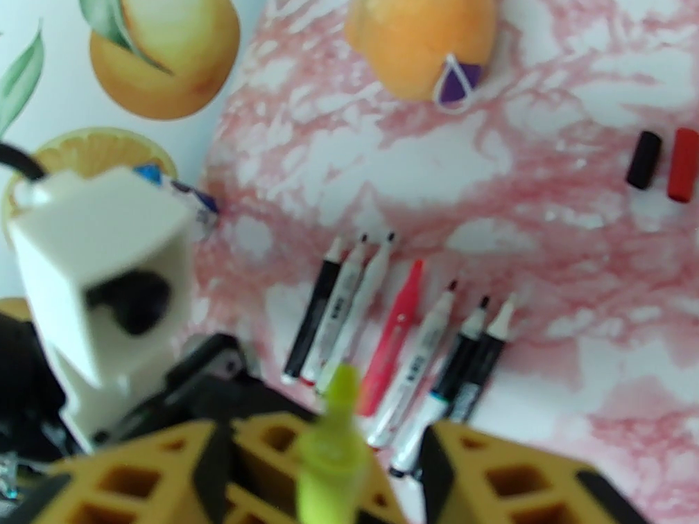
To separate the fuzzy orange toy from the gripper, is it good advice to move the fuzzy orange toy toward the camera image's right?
yes
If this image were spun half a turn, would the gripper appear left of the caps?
no
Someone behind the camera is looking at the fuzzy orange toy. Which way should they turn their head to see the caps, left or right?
right
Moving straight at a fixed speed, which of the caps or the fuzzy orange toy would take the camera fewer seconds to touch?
the caps
